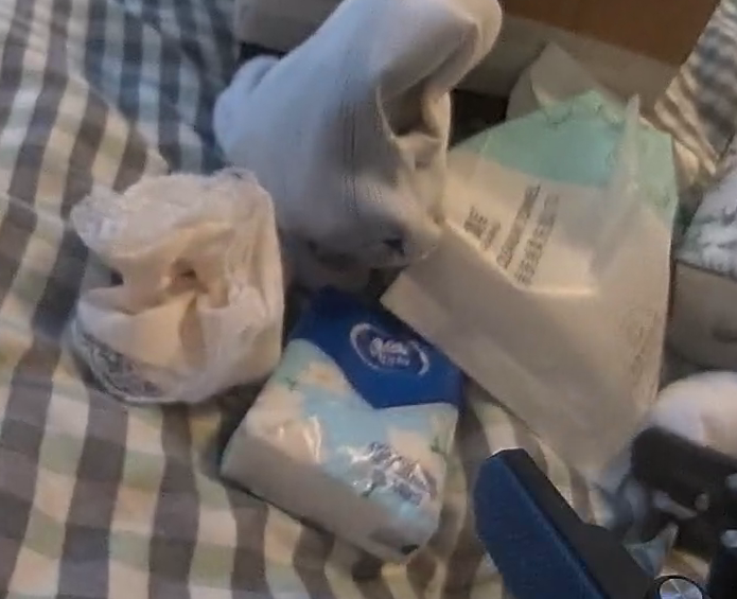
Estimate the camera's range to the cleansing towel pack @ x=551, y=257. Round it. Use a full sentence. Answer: The cleansing towel pack @ x=551, y=257 appears at a camera distance of 20 centimeters.
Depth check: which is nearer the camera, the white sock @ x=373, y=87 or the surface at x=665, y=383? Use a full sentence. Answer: The white sock @ x=373, y=87 and the surface at x=665, y=383 differ in depth, and the closer of them is the white sock @ x=373, y=87.
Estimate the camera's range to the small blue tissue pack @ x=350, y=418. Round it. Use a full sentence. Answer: From where the picture was taken, the small blue tissue pack @ x=350, y=418 is about 16 centimeters away.
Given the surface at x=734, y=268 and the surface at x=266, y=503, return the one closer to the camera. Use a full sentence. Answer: Between the surface at x=734, y=268 and the surface at x=266, y=503, the one closer to the camera is the surface at x=266, y=503.
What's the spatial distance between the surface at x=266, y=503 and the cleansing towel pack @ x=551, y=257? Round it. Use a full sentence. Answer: The distance from the surface at x=266, y=503 to the cleansing towel pack @ x=551, y=257 is 11 centimeters.
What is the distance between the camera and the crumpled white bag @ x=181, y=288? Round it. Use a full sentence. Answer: The camera is separated from the crumpled white bag @ x=181, y=288 by 15 centimeters.
